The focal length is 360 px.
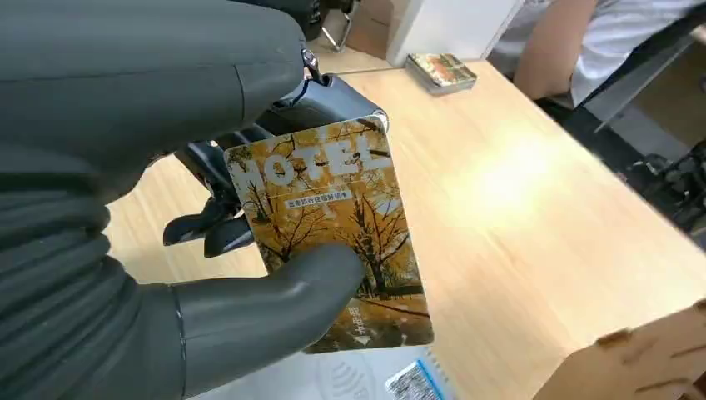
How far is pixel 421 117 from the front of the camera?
0.40 m

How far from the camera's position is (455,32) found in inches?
18.17

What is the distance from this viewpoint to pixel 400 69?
1.481 feet

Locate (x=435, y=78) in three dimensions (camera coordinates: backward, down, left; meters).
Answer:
(-0.425, -0.145, -0.097)

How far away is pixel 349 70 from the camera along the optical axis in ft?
1.33

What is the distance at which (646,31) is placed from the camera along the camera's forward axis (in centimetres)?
52.8

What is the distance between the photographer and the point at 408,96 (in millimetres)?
421

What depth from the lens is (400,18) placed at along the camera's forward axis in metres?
0.41

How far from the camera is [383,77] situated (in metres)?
0.42

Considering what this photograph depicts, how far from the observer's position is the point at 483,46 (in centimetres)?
52.1
